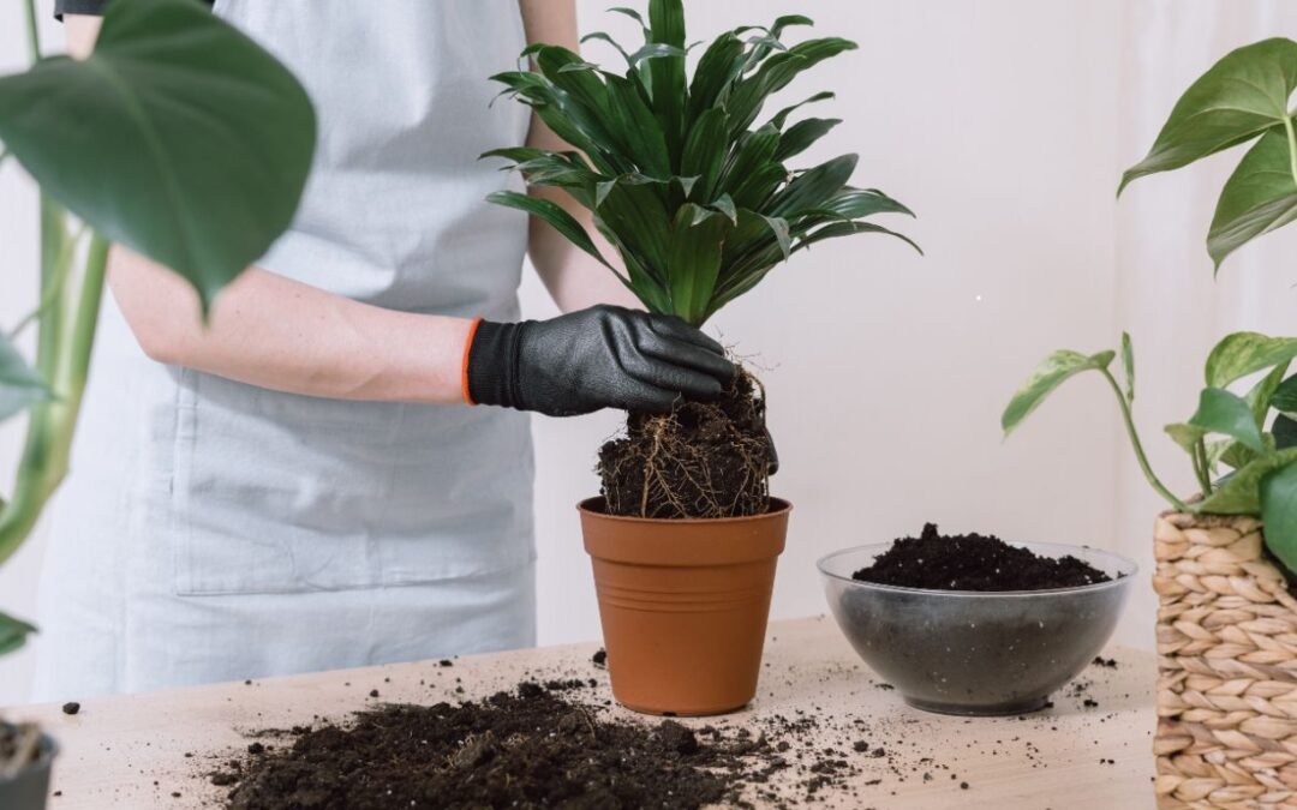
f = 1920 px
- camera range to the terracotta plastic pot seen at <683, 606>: 1.2 m
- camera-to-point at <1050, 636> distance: 1.2 m
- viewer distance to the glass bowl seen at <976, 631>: 1.2 m
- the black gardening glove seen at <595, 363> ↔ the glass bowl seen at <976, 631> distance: 0.3 m
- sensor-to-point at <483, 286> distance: 1.6 m
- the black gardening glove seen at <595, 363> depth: 1.3 m
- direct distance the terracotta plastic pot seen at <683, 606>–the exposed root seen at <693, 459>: 0.1 m
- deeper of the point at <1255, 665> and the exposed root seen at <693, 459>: the exposed root seen at <693, 459>
